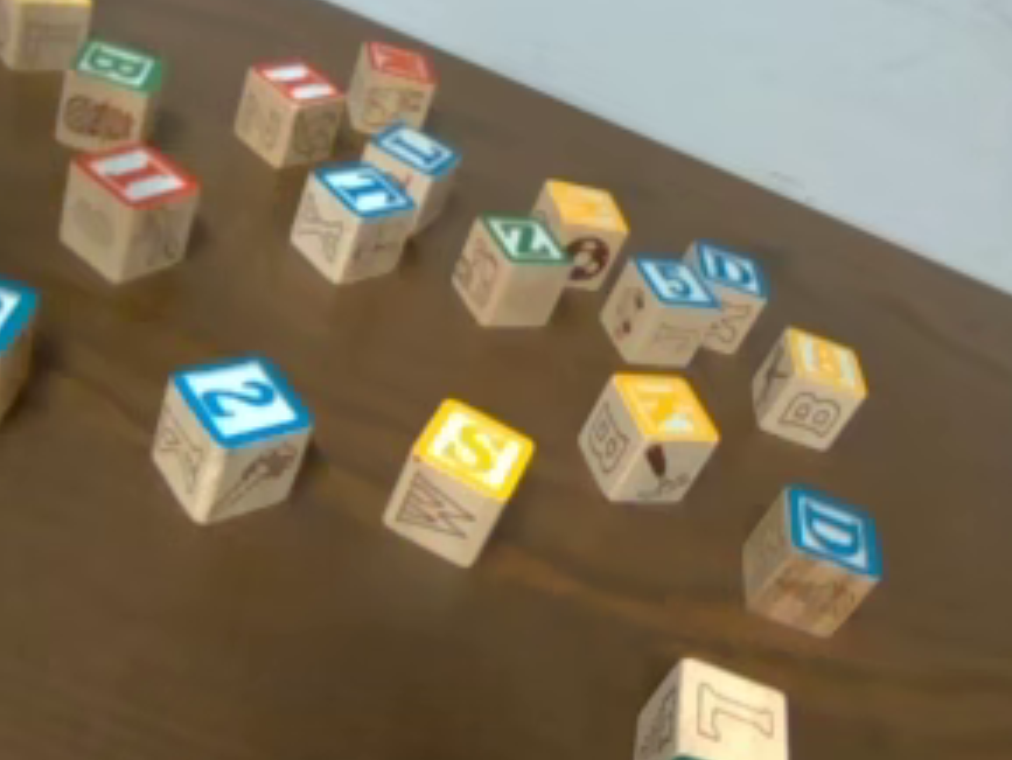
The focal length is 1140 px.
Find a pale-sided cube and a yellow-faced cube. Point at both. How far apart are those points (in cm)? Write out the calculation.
Pale-sided cube: at (236, 422), depth ≈ 29.7 cm
Yellow-faced cube: at (470, 457), depth ≈ 31.9 cm
Gap in the image plane ≈ 6.2 cm
Depth gap = 31.9 - 29.7 = 2.2 cm
Total distance = √(gap in the image plane² + depth gap²) = √(6.2² + 2.2²) = 6.6 cm
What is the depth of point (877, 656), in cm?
36.4
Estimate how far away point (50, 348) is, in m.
0.337
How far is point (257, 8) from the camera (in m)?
0.563
